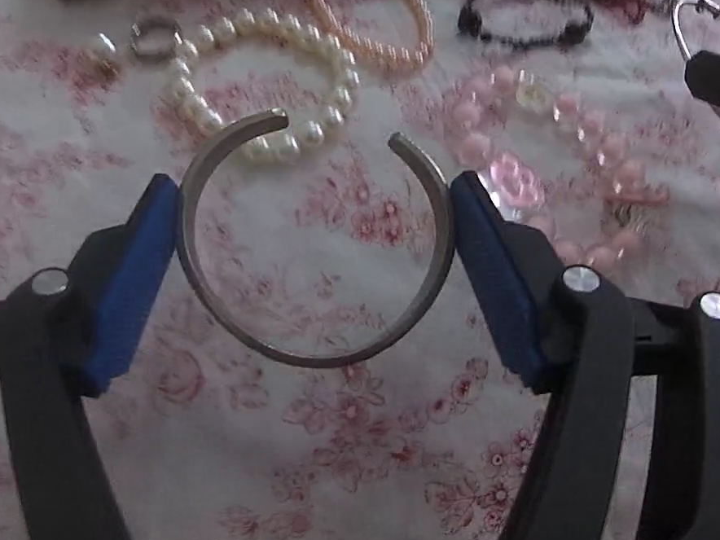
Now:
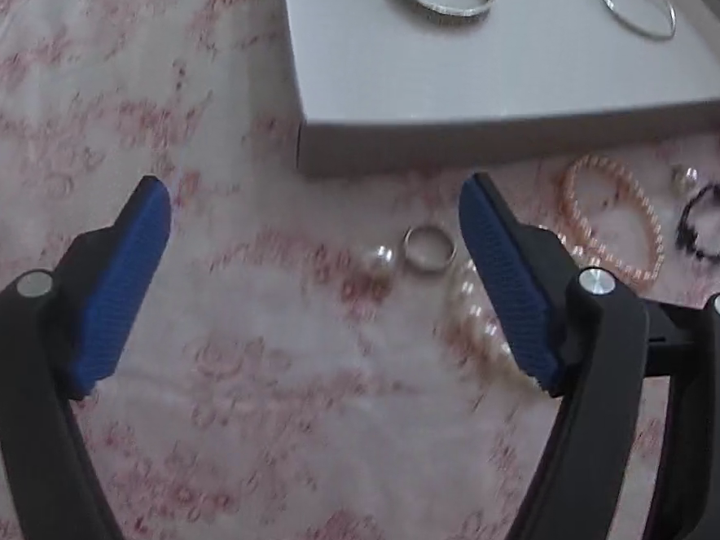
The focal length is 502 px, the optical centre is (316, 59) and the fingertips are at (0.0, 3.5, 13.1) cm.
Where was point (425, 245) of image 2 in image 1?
[154, 37]
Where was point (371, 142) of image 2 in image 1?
out of view
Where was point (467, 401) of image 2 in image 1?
[175, 172]
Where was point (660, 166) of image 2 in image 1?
out of view
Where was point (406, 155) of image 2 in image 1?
out of view
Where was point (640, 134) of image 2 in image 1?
out of view
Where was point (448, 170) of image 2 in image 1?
out of view
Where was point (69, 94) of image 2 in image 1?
out of view
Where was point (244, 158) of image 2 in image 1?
out of view
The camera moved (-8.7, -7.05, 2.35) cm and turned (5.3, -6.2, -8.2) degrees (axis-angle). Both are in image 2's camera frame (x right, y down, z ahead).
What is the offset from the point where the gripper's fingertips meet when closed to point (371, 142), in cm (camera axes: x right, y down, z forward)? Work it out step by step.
Match in image 1: out of view, so can't triangulate
Depth by eye ≈ 18.8 cm
Right of the camera = (x - centre x) * depth / focal length = (371 - 316) * 18.8 / 502 = 2.1 cm
Down from the camera = (y - centre y) * depth / focal length = (142 - 59) * 18.8 / 502 = 3.1 cm
Offset = (right, down, depth) - fingertips = (2.1, 3.1, 18.8) - (0.0, 3.5, 13.1) = (2.1, -0.4, 5.7) cm
Between the fingers? no
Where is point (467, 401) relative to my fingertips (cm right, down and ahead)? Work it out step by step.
Match in image 1: (175, 172)
Lens distortion: too large to triangulate
Depth by eye ≈ 13.7 cm
Right of the camera ≈ 5.2 cm
Down from the camera ≈ 11.8 cm
Offset = (right, down, depth) - fingertips = (5.2, 11.8, 13.7) - (0.0, 3.5, 13.1) = (5.2, 8.3, 0.6) cm
Between the fingers? no
